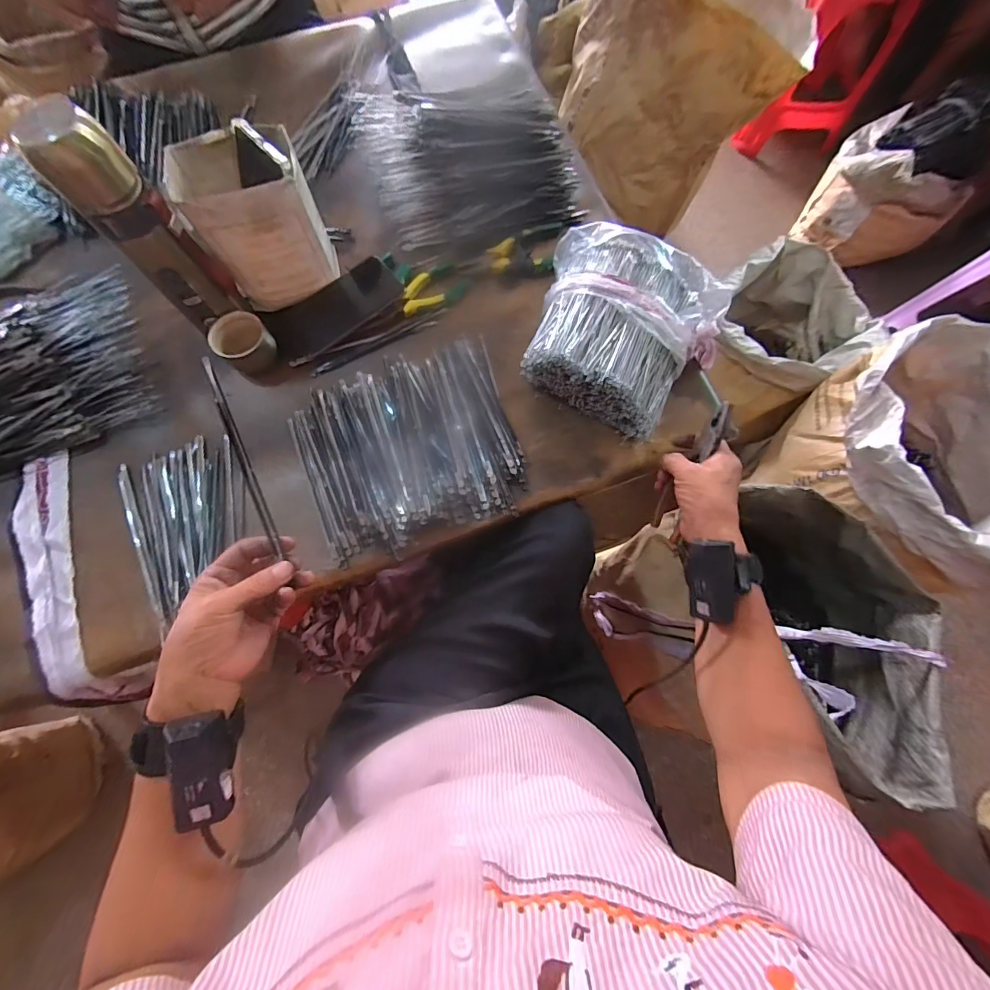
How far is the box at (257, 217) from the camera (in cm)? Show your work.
Edge pixels: (212, 132), (286, 307)
Physical size ≈ 22.0 cm
Apparent size = √((286 - 212)² + (307 - 132)²) = 190 px
Focal length ≈ 430 px
Distance = focal length · physical size / apparent size = 430 · 22.0 / 190 = 49.8 cm
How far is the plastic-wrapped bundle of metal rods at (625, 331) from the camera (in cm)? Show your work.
Edge pixels: (553, 269), (712, 358)
Physical size ≈ 21.5 cm
Apparent size = √((712 - 553)² + (358 - 269)²) = 182 px
Distance = focal length · physical size / apparent size = 430 · 21.5 / 182 = 50.8 cm
